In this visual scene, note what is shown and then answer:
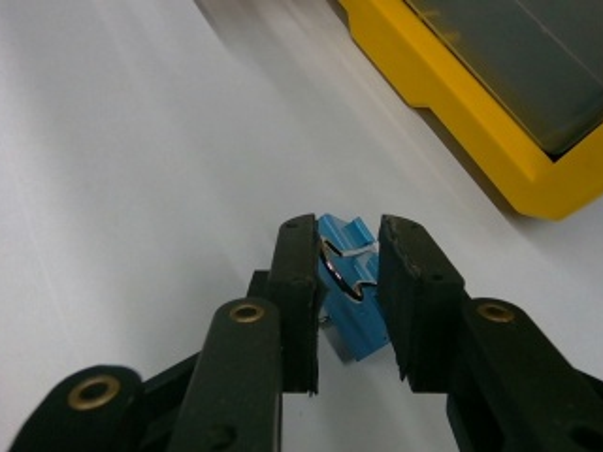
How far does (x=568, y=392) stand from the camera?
5.1 cm

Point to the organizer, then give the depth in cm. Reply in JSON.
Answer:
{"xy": [519, 161], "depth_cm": 14.8}

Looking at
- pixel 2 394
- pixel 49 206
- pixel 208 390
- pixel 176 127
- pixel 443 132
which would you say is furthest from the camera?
pixel 443 132

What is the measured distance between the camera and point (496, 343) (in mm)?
61

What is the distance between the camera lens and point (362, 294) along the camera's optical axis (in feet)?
0.352

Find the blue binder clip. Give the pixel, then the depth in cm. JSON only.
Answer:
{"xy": [349, 302], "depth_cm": 10.6}

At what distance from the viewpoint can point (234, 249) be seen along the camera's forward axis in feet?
0.445

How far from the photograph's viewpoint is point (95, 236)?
0.129 m

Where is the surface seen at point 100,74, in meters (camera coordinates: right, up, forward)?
(-0.078, 0.059, 0.161)

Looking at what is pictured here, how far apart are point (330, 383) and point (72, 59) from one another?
154 millimetres

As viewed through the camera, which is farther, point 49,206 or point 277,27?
point 277,27

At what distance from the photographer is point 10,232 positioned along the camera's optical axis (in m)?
0.124

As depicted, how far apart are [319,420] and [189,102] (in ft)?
0.406

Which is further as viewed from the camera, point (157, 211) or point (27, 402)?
point (157, 211)

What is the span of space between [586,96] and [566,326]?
0.266 feet

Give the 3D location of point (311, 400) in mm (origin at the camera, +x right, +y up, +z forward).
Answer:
(3, -50, 117)

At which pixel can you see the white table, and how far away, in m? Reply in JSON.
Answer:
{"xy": [57, 189], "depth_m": 0.134}

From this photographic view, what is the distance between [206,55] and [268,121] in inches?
1.71

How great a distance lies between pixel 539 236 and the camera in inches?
6.50

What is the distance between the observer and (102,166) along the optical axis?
14.1 cm
